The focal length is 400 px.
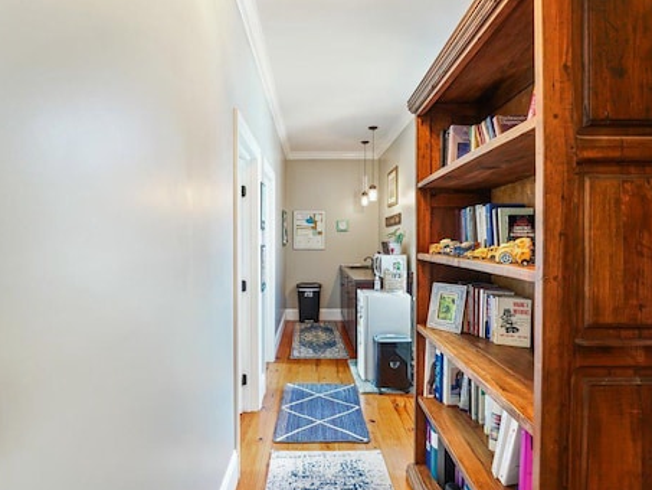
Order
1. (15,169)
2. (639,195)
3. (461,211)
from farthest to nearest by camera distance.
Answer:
1. (461,211)
2. (639,195)
3. (15,169)

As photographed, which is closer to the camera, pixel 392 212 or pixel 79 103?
pixel 79 103

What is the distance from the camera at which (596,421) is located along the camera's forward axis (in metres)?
0.97

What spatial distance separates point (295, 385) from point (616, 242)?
3022 millimetres

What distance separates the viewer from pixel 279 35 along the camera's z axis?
261 centimetres

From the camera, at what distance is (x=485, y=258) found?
146 cm

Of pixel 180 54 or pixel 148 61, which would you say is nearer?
pixel 148 61

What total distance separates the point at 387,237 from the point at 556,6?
477 centimetres

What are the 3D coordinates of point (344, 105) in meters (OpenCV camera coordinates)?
(0.19, -1.43, 4.05)

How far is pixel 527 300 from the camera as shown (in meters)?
1.66

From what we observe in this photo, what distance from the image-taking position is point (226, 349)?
1980 mm

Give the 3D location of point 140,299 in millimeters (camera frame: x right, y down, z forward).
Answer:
(-479, 138, 1018)

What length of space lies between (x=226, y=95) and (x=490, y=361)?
1665 millimetres

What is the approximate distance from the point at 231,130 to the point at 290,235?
4.13m

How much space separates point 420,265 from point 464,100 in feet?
2.86

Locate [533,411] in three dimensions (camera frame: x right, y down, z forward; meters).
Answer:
(0.54, 0.43, 1.05)

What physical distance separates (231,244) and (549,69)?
1.60 meters

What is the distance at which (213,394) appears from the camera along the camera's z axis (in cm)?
173

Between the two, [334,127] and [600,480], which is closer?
[600,480]

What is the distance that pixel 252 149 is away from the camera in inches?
108

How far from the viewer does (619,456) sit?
3.21 ft

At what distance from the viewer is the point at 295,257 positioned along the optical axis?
6.21 metres

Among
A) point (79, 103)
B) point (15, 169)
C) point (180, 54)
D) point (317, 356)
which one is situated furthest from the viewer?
point (317, 356)
